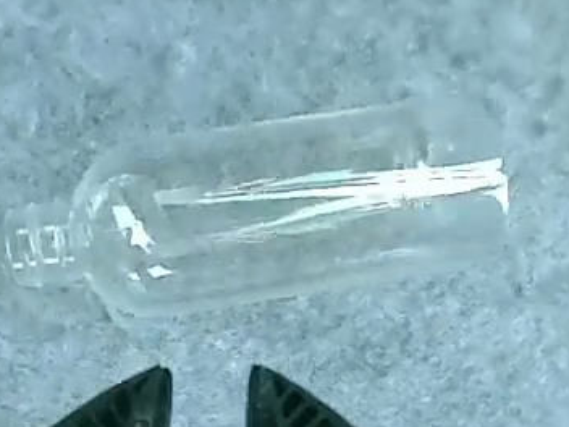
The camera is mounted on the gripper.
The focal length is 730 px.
**The bottle — how long is it?**
~13.6cm

**What distance is the bottle from the camera at?**
~19.2cm

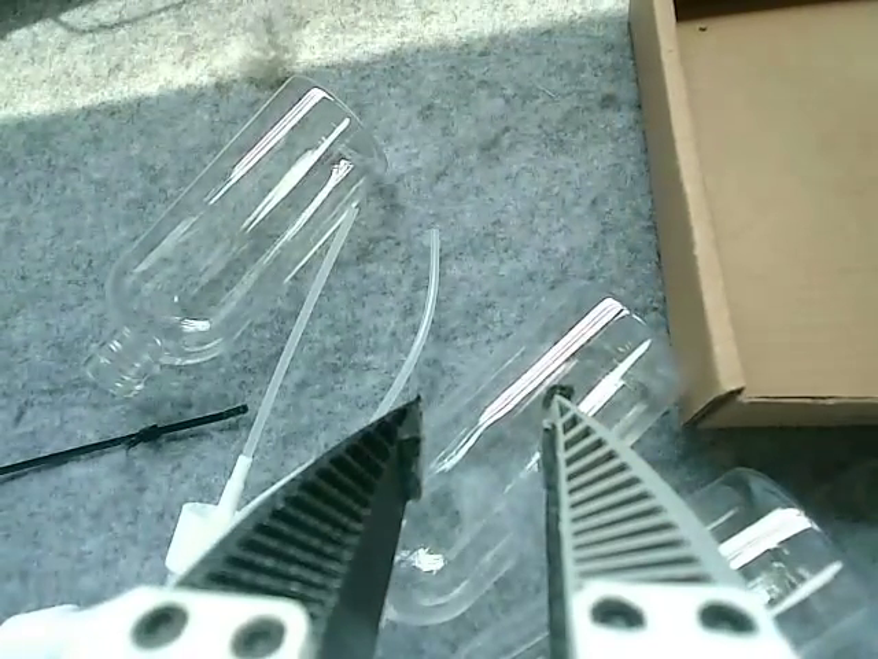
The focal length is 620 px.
**What distance is the bottle at (x=217, y=260) from the camera at?**
~21.8cm

